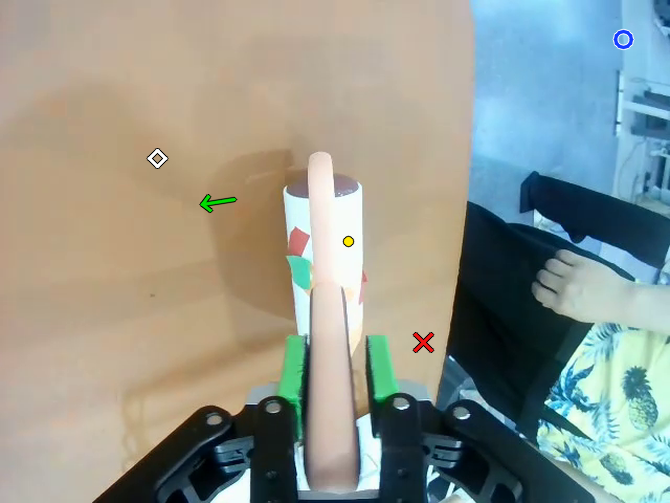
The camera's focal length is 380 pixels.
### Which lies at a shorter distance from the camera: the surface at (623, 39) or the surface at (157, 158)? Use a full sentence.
Of the surface at (157, 158) and the surface at (623, 39), the one nearer the lens is the surface at (157, 158).

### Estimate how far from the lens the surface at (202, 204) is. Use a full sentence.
By my estimate, the surface at (202, 204) is 20.0 centimetres from the camera.

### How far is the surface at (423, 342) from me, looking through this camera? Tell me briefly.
The depth at the surface at (423, 342) is 35.1 centimetres.

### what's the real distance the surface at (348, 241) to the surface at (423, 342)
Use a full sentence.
A string stretched from the surface at (348, 241) to the surface at (423, 342) would measure 21.1 centimetres.

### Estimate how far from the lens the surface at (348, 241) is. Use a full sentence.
The camera sees the surface at (348, 241) at a depth of 17.7 centimetres.

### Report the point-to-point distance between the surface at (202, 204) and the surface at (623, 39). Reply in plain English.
Straight-line distance, the surface at (202, 204) to the surface at (623, 39): 327.2 centimetres.

